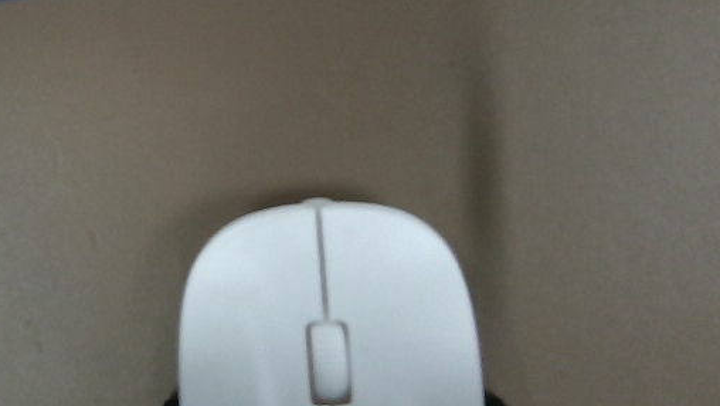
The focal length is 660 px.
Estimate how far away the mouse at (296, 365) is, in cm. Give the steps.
Actual span ~ 5.7 cm
Endpoints: (179, 365), (479, 365)
Apparent span = 479 - 179 = 300 px
Distance = focal length * actual span / apparent span = 660 * 5.7 / 300 = 12.5 cm
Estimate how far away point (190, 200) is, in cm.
13.4
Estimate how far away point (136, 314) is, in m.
0.14
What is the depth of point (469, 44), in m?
0.12
